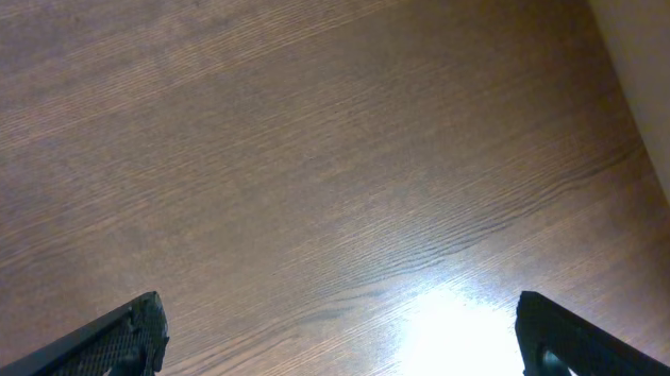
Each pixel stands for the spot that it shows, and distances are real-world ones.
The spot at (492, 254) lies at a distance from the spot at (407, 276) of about 10.1 cm.
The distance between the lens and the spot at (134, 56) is 32.6 cm.
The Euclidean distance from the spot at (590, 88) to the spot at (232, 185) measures 42.9 cm.
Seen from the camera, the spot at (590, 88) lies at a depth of 41.0 cm.
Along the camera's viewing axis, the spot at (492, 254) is 38.2 cm out.
